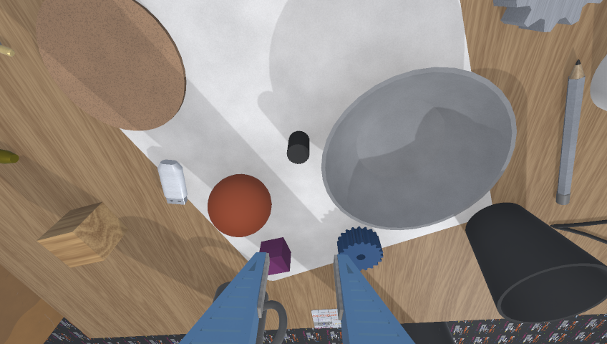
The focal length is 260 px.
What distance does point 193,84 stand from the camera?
0.209 m

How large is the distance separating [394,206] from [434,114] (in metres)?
0.088

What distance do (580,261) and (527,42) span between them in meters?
0.165

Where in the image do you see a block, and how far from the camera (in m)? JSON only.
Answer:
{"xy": [277, 255], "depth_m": 0.284}

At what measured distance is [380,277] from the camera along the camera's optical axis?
1.133 feet

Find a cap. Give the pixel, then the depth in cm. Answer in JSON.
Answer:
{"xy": [298, 147], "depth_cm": 21.1}

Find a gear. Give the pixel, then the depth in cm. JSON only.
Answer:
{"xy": [361, 247], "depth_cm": 27.9}

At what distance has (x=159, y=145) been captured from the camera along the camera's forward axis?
0.790 ft

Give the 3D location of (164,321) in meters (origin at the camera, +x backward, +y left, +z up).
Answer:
(-0.418, 0.221, -0.237)

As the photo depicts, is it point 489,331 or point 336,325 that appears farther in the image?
point 489,331

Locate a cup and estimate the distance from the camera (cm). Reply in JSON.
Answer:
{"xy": [527, 254], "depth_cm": 21.4}

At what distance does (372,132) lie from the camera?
0.225 meters

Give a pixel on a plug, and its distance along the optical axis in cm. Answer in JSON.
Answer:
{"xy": [172, 181], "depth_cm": 24.8}

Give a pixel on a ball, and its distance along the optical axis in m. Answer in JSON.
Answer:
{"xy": [239, 205], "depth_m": 0.213}

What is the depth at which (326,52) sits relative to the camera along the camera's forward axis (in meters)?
0.194

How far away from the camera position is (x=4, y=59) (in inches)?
7.95

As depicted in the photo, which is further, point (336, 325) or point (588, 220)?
point (336, 325)

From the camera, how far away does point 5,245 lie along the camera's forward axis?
323 millimetres

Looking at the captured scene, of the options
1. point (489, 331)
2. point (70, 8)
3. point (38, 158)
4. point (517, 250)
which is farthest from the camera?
point (489, 331)

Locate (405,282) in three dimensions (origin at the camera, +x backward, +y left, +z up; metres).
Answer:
(-0.350, -0.135, -0.146)

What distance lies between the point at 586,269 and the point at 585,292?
21mm

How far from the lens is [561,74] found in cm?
20.1

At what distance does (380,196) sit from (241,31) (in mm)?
179
